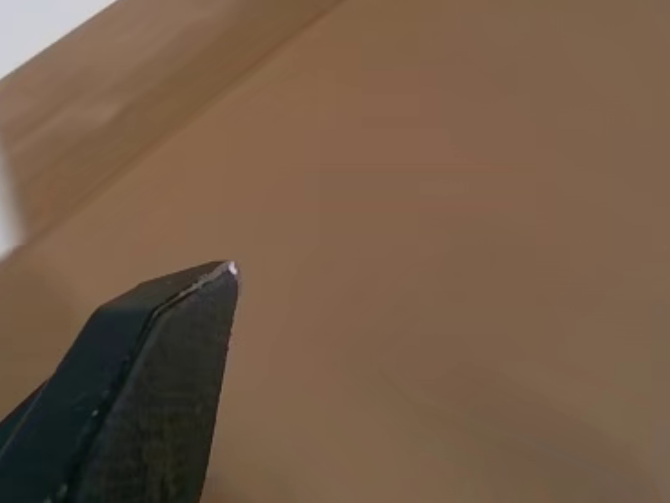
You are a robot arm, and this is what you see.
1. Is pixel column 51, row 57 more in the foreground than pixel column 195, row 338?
no
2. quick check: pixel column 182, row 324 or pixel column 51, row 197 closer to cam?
pixel column 182, row 324
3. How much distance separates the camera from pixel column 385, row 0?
24.5cm
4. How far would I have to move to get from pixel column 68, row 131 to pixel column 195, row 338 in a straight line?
14.4cm
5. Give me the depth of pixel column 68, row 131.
21.0cm
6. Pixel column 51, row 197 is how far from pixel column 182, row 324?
14.2cm
